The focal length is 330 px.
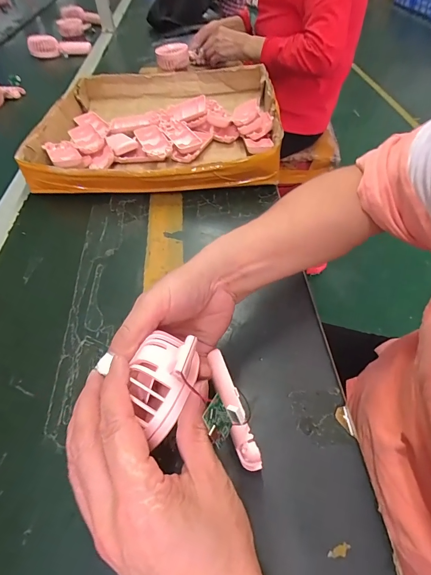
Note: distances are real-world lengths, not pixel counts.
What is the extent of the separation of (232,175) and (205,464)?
0.394 m

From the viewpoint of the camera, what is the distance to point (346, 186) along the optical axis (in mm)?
325

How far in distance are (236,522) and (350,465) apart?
12.9 centimetres

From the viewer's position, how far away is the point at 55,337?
0.362 metres

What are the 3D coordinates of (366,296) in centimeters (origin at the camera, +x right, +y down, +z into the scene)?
(54.1, 3.3, 116.5)

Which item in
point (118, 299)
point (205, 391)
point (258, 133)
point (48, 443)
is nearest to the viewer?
point (205, 391)

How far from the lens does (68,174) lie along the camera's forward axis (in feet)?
1.608

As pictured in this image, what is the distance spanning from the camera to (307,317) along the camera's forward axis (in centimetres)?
35.6

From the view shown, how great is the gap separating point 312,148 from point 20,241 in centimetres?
84.3

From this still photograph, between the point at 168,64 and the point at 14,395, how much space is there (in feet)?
3.135

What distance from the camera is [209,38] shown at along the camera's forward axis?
0.899m

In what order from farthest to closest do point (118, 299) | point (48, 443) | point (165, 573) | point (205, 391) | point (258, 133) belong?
point (258, 133), point (118, 299), point (48, 443), point (205, 391), point (165, 573)

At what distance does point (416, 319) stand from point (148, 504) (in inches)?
47.93

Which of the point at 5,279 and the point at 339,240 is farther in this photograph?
the point at 5,279

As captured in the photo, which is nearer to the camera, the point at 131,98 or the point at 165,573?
the point at 165,573

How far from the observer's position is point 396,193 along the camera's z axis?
29.3 centimetres

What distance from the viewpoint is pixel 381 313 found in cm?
117.5

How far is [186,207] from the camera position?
500 millimetres

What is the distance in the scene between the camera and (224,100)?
2.311 ft

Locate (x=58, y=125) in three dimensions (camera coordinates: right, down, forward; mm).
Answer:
(-299, -308, 621)

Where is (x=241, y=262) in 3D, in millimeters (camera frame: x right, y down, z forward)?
(23, -22, 286)

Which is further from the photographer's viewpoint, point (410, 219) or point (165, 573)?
point (410, 219)

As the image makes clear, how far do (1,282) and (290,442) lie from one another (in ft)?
1.285
